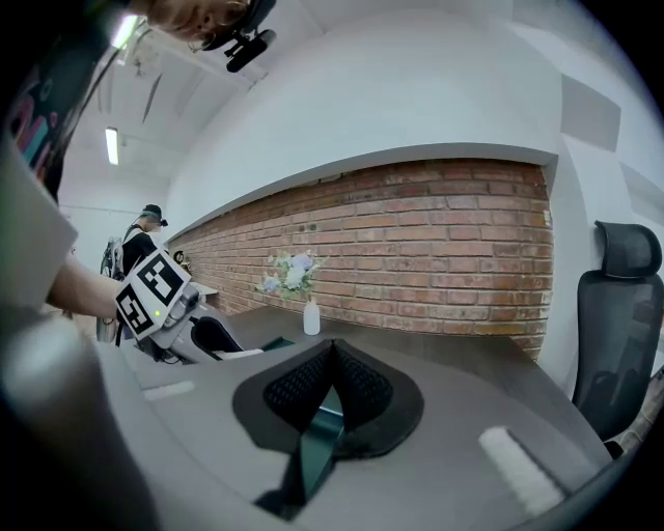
In this image, the depth of point column 305, row 275 is roughly 0.465 meters.
Point column 201, row 202 and point column 369, row 223 differ in depth, and the closer of them is point column 369, row 223.
The camera is separated from point column 338, row 150 by 0.524 meters.
The range from the camera to point column 208, row 196 is 1.054 meters.
Point column 424, row 242 appears at a camera distance of 0.527 meters.
Looking through the camera, point column 459, row 255 is about 0.471 meters away.
Point column 424, row 242 lies at a distance from point column 459, row 255 of about 0.134 meters.
The segment joining point column 338, row 150 and point column 201, row 202 has a length of 1.375 meters.
